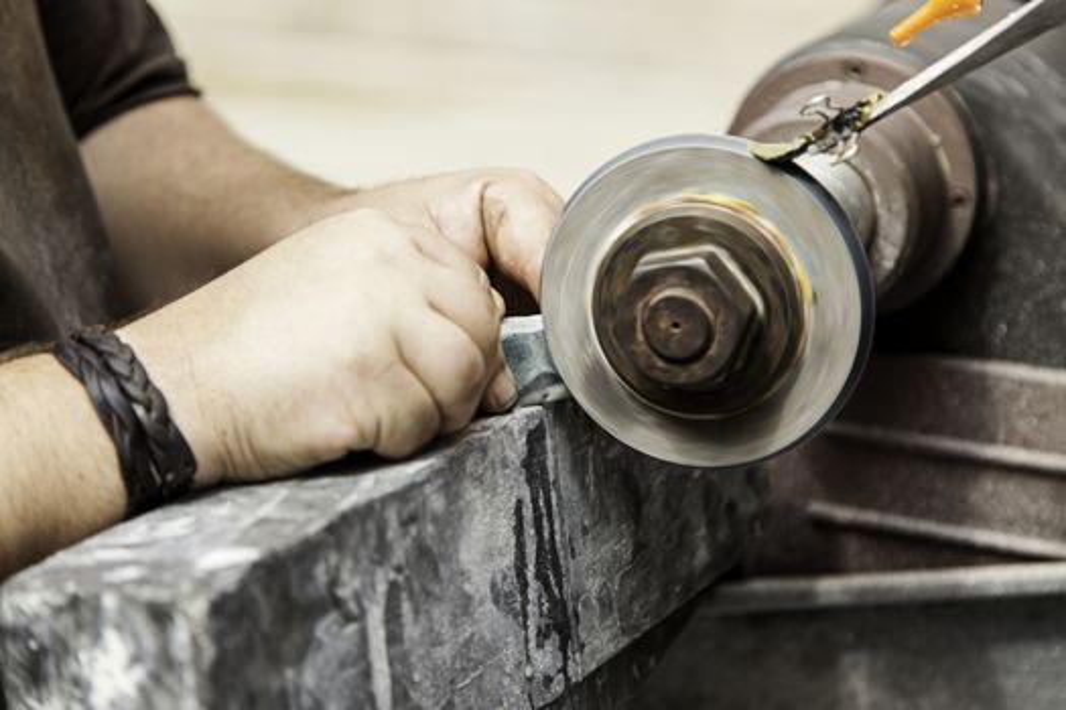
camera-to-point x=705, y=282 distance:
79.6 cm
the braided leather bracelet distance to camera:
77.1 cm
the hexagonal bolt head observed depth:
79.6 cm
point x=439, y=489 distance from viewpoint:
79.5 cm
Distance (point x=541, y=473, point x=705, y=282):
10.1 cm
point x=472, y=449 camera depth:
81.6 cm
